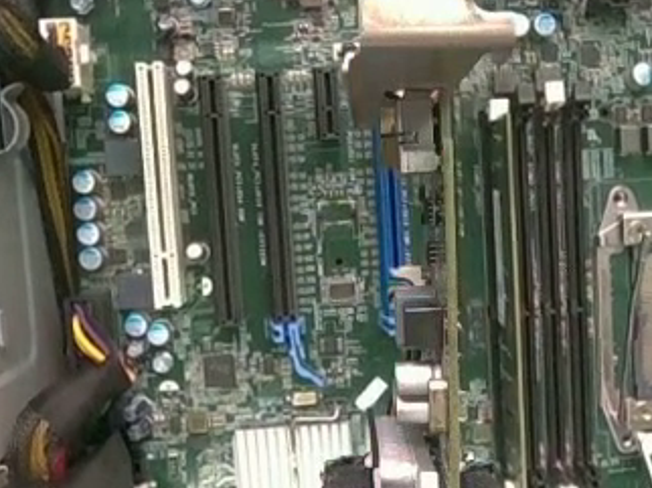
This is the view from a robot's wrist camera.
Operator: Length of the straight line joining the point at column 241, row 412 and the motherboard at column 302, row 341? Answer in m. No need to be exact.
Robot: Around 0.03 m, point to point.
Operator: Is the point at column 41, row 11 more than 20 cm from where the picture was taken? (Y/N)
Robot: Y
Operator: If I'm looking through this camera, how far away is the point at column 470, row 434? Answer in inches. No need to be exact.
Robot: It's about 12 in away.
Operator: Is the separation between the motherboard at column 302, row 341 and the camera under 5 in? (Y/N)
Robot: N
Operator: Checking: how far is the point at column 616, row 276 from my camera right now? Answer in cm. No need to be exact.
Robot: I'd say 30 cm.
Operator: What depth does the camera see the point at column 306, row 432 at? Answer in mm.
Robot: Looks like 295 mm.
